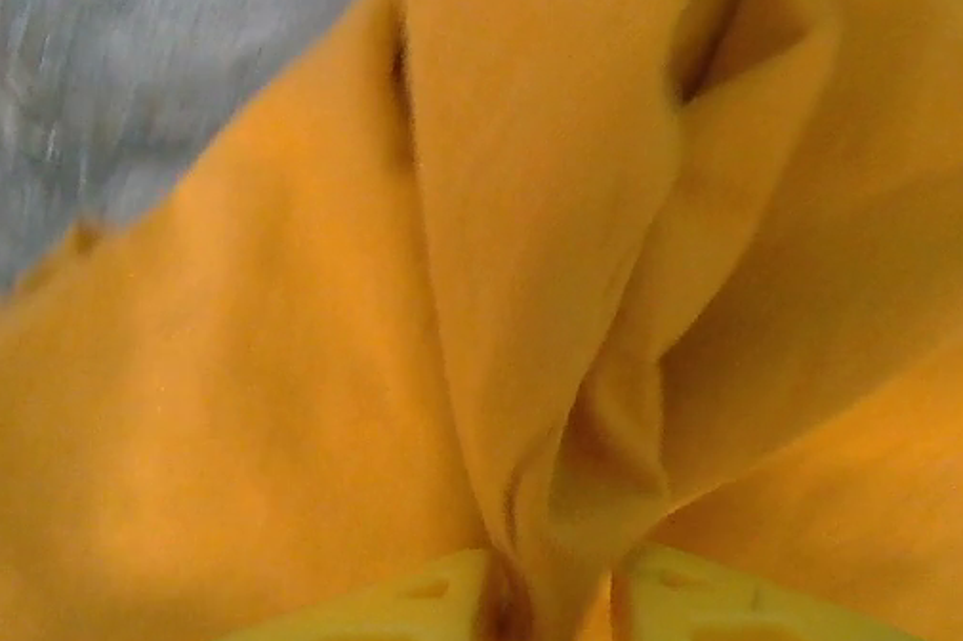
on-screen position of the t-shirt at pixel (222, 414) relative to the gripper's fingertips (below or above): above
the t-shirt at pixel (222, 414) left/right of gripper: left
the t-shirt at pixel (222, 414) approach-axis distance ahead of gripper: 1.9 inches
